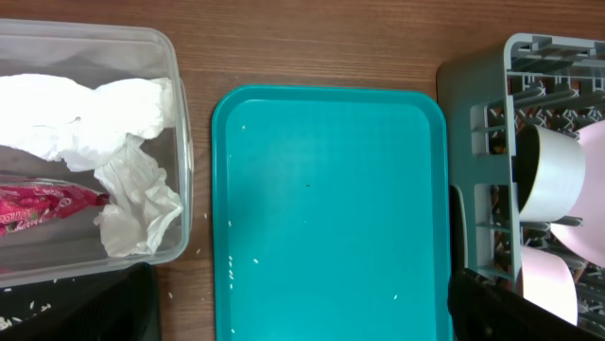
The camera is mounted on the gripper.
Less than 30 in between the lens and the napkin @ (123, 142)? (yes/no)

Yes.

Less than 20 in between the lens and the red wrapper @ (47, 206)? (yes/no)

Yes.

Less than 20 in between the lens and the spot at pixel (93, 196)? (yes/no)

Yes.

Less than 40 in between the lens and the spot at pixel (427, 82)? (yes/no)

Yes.

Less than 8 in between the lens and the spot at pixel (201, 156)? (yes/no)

No.

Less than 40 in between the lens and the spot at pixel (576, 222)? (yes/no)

Yes.

